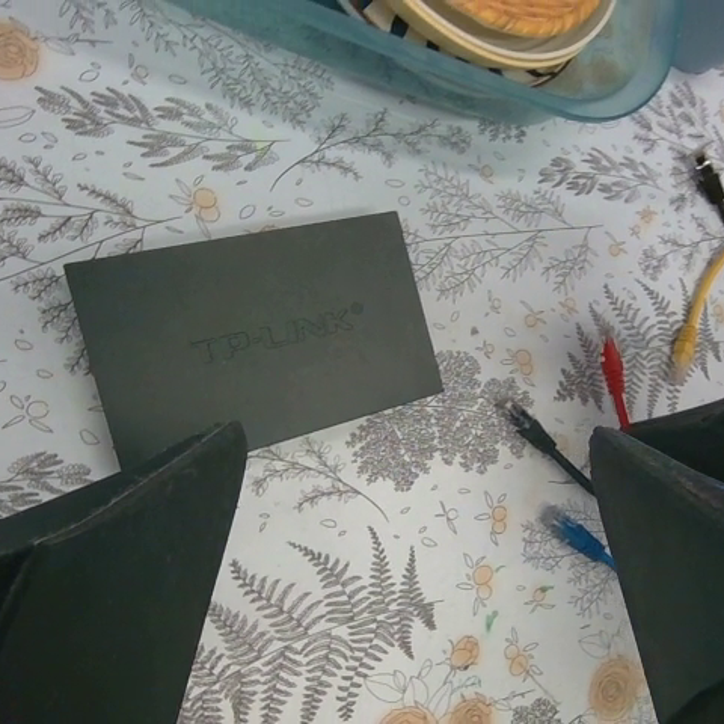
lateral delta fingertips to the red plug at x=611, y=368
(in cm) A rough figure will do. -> 12 centimetres to the right
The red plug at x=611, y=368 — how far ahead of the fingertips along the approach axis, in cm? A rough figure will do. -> approx. 16 centimetres
